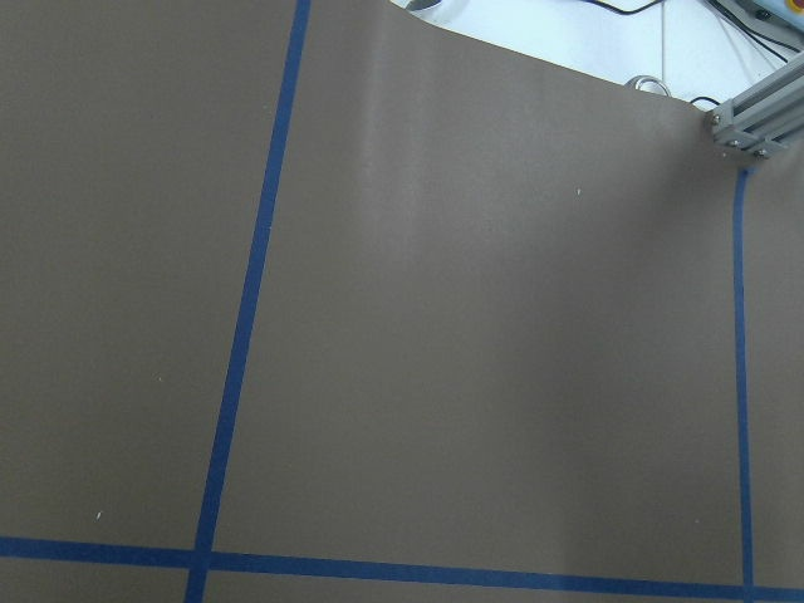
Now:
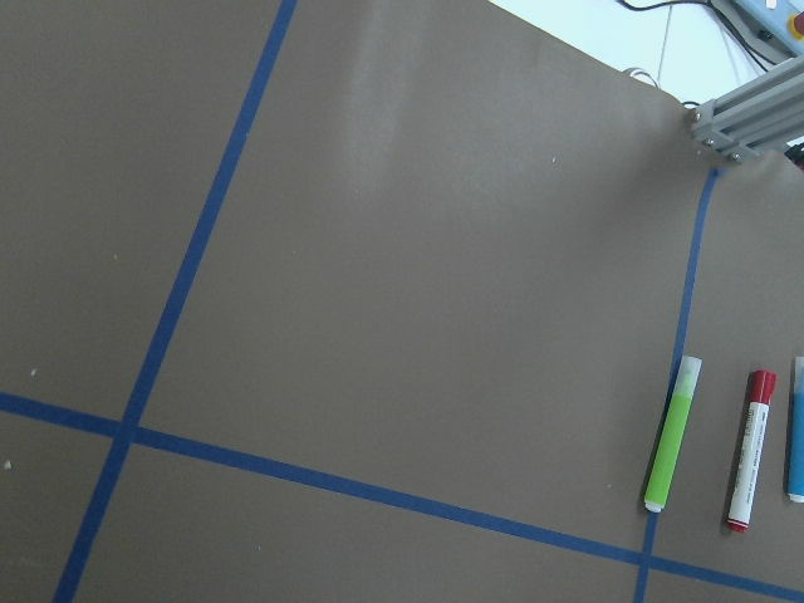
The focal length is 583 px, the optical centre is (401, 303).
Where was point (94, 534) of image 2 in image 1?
out of view
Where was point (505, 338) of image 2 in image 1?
[564, 386]
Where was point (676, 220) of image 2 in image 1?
[714, 229]
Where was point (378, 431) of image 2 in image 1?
[453, 509]
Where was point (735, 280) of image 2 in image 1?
[785, 279]
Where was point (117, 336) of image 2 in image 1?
[175, 461]
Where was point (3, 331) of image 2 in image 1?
[61, 478]
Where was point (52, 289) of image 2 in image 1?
[103, 426]
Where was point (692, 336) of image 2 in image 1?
[753, 345]
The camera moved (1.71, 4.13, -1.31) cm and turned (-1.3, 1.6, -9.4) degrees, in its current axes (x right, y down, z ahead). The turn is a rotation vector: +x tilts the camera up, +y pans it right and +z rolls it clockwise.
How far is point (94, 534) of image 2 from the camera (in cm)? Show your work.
In image 1: out of view, so can't triangulate
Estimated depth ≈ 33.7 cm
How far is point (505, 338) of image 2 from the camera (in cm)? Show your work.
In image 1: (564, 386)
Lens distortion: small
Corrected for the turn = (564, 386) rotated by (1.3, -1.6, 9.4) degrees = (532, 396)
Shift in y = 396 - 338 = 58 px
Pixels from centre = 396 - 303 = 93 px
Depth = (focal length × move down - pixels from centre × move ahead) / shift = (583 × 4.13 - 93 × (-1.31)) / 58 = (2407.79 - (-121.83)) / 58 = 2529.62 / 58 = 43.6 cm
